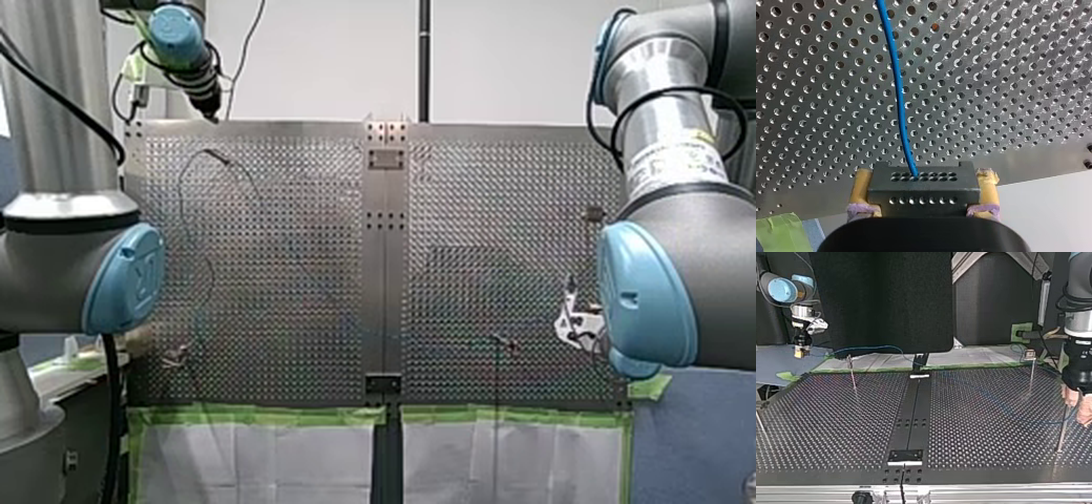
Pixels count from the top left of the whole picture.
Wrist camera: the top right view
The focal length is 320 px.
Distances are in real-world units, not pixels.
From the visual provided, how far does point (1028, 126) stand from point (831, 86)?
0.241m

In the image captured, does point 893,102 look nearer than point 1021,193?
Yes

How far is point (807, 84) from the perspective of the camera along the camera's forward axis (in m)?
0.330

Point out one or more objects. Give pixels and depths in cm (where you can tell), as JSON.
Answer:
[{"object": "blue cable", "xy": [900, 99]}, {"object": "black connector", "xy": [923, 196]}, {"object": "perforated tabletop", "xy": [776, 79], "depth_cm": 32.4}]

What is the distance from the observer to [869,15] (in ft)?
0.981

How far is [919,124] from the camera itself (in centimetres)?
37.8

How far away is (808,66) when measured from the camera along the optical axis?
12.56 inches

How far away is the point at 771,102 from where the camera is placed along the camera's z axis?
337 millimetres

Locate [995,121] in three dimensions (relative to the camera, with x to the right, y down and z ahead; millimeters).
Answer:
(87, -6, 385)

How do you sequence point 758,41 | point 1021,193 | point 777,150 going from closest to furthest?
point 758,41, point 777,150, point 1021,193

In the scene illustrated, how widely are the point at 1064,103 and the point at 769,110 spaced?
0.330 metres

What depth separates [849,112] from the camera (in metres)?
0.353

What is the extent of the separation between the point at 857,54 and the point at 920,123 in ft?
0.364

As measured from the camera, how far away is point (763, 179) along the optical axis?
39.4 cm

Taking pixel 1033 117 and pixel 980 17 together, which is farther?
pixel 1033 117

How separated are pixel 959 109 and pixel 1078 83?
13.2 centimetres

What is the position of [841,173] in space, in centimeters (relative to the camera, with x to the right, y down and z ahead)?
(-10.6, 6.1, 40.3)

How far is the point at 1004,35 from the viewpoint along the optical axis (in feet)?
1.040
